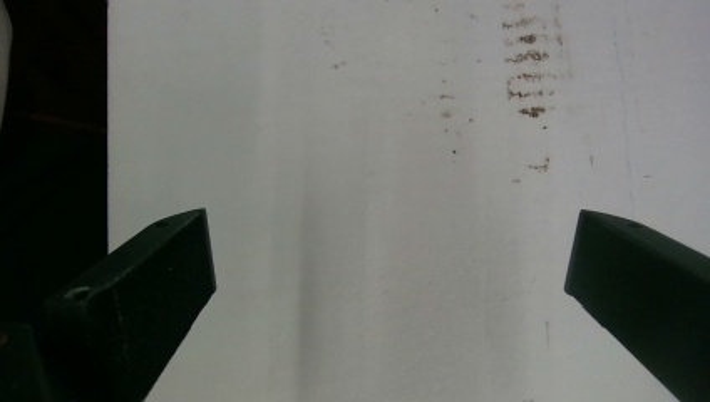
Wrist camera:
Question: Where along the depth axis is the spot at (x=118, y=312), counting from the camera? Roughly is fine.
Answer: approximately 6 centimetres

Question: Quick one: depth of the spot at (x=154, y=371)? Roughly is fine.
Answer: approximately 7 centimetres

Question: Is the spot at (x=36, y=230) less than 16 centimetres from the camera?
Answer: nope

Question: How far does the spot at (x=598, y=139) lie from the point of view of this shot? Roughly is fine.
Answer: approximately 22 centimetres

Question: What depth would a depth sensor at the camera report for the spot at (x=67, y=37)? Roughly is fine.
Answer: approximately 27 centimetres

